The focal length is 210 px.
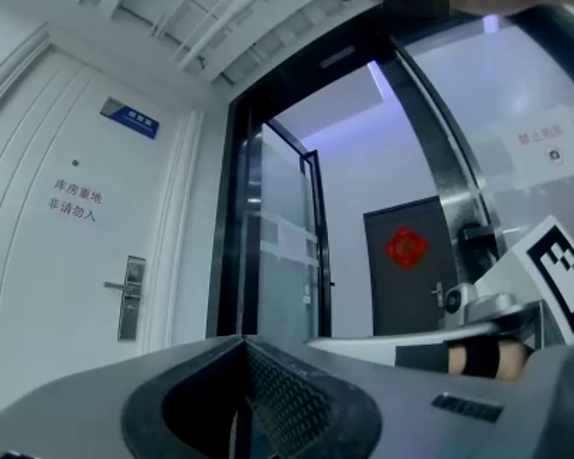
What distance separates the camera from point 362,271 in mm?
3775

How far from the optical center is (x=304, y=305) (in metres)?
1.343

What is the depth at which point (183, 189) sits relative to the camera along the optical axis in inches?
36.26

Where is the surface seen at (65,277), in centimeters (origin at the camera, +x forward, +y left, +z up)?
(45.1, 70.9, -16.0)

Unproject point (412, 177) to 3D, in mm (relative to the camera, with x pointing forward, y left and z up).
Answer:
(3892, -2396, 977)

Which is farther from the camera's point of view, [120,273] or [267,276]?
[267,276]

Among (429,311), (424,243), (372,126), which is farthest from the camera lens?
(372,126)

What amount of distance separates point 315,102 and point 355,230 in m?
2.818

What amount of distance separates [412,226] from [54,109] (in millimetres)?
4587

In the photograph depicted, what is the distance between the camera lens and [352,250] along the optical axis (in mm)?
3947

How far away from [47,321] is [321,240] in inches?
64.75

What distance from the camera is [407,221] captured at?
12.573ft

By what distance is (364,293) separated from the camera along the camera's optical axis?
3.653 meters

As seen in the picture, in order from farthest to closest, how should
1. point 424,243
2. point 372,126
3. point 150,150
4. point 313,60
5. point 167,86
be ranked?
point 372,126 > point 424,243 > point 313,60 > point 167,86 > point 150,150

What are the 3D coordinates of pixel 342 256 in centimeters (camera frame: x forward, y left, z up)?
(398.0, -103.9, -49.0)

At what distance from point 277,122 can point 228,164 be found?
71.5 cm

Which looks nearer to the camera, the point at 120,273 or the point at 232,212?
the point at 120,273

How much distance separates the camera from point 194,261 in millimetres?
899

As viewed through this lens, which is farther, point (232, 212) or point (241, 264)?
point (232, 212)

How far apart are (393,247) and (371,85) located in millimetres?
3383

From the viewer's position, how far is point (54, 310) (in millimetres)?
394

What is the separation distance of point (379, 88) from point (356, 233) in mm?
3229

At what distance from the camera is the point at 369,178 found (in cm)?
420.4
